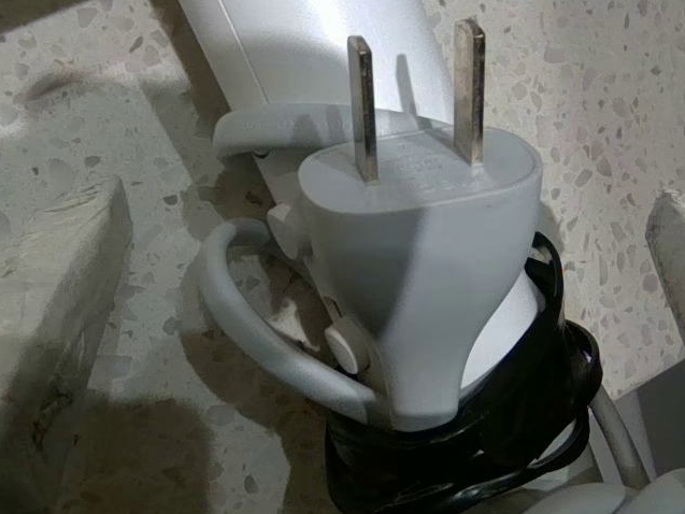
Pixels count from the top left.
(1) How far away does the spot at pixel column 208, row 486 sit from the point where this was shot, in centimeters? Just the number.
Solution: 16.2
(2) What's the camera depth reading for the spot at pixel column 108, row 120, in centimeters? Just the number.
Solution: 14.9
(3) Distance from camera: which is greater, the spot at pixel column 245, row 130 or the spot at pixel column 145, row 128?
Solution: spot at pixel column 145, row 128
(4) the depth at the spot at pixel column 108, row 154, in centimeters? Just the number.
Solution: 14.9
